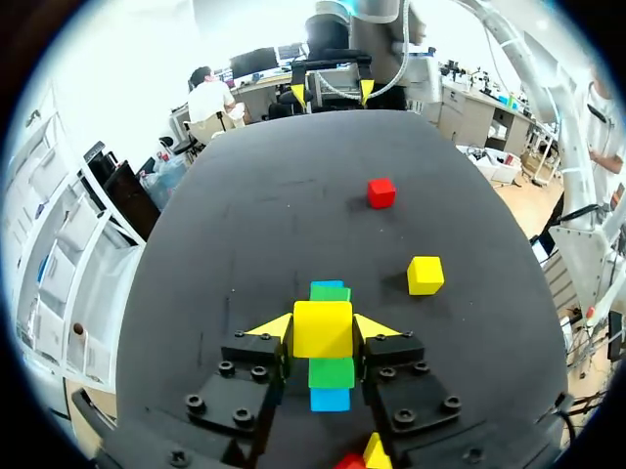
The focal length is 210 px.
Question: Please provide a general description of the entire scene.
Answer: A robotic gripper with black jaws holds a brightly coloured block above a dark tabletop, on which other coloured blocks rest. The surroundings appear to be a laboratory or workshop, with white shelving on the left and a person seated at a desk in the background. Further robotic equipment is visible at the far end of the table and on the right.

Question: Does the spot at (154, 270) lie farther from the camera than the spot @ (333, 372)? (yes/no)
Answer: Yes.

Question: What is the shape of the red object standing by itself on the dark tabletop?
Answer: A cube.

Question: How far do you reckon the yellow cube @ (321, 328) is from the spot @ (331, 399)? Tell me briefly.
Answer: Just about 84 mm.

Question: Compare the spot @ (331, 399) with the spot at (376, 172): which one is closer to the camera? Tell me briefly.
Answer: The spot @ (331, 399) sits closer.

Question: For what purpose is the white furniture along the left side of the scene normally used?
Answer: Storing items on shelves.

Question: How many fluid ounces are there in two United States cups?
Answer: 16 fluid ounces.

